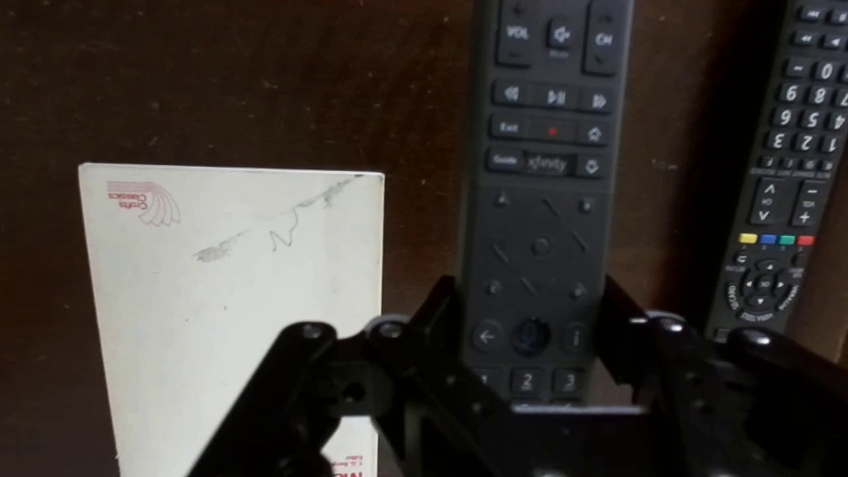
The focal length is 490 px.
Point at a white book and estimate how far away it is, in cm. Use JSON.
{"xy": [236, 250], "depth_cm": 22.3}
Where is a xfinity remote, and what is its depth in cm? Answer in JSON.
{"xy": [548, 52], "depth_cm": 13.3}
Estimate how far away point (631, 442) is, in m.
0.09
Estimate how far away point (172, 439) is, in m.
0.25
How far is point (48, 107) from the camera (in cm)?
19.7
